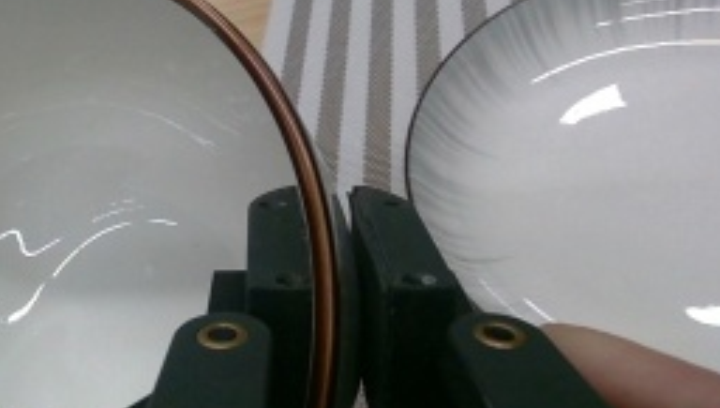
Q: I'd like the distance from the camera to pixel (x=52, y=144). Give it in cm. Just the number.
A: 16.1
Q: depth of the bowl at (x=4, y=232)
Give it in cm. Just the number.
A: 16.7
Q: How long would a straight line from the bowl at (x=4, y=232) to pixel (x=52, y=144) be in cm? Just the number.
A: 3.1
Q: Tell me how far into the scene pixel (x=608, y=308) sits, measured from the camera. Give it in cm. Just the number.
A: 19.9
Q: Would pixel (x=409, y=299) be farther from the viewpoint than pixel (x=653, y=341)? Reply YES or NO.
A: NO
